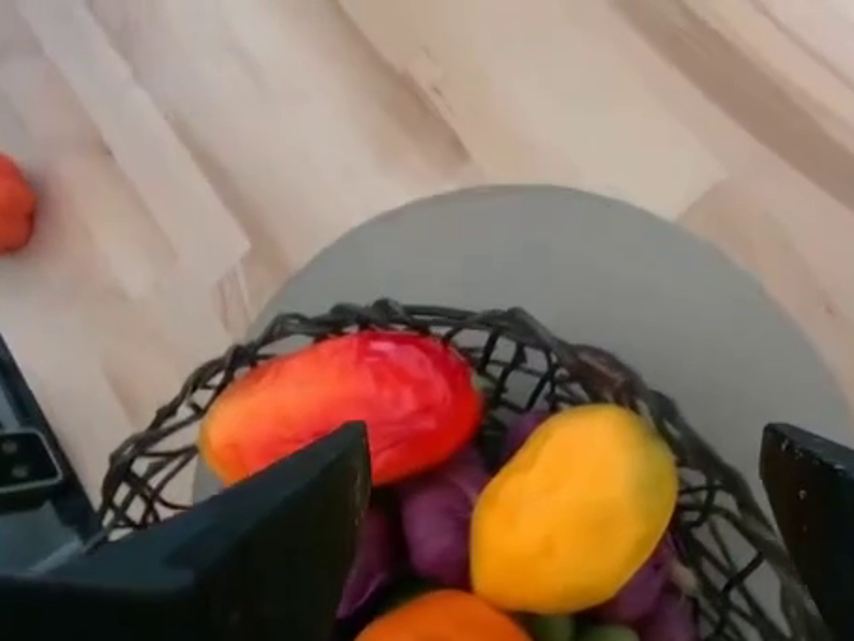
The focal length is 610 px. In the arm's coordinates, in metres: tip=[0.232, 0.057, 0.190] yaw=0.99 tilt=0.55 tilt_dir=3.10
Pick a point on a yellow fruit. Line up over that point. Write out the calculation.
Yellow fruit: pixel (568, 505)
Going straight down, the gripper lands at: (634, 429)
Offset right in the image ~ -0.018 m
Offset up in the image ~ -0.023 m
Image right, in the arm's axes = (cos(yaw), sin(yaw)) = (cos(0.99), sin(0.99)) = (0.549, 0.836)
Image up, in the arm's axes = (-sin(yaw), cos(yaw)) = (-0.836, 0.549)
Move = offset right * image right + offset up * image up = -0.018 * (0.549, 0.836) + (-0.023) * (-0.836, 0.549) = (0.009, -0.028) m
New position = tip + move = (0.232, 0.057) + (0.009, -0.028) = (0.241, 0.029) m
Distance to move = sqrt(0.009**2 + (-0.028)**2) = 0.029 m
Lined up already (within 0.02 m)? 0.029 >= 0.02, so no
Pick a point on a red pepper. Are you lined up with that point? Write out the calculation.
Red pepper: pixel (345, 405)
Going straight down, the gripper lands at: (634, 429)
Offset right in the image ~ -0.096 m
Offset up in the image ~ 0.006 m
Image right, in the arm's axes = (cos(yaw), sin(yaw)) = (cos(0.99), sin(0.99)) = (0.549, 0.836)
Image up, in the arm's axes = (-sin(yaw), cos(yaw)) = (-0.836, 0.549)
Move = offset right * image right + offset up * image up = -0.096 * (0.549, 0.836) + 0.006 * (-0.836, 0.549) = (-0.058, -0.077) m
New position = tip + move = (0.232, 0.057) + (-0.058, -0.077) = (0.174, -0.020) m
Distance to move = sqrt((-0.058)**2 + (-0.077)**2) = 0.096 m
Lined up (within 0.02 m)? 0.096 >= 0.02, so no
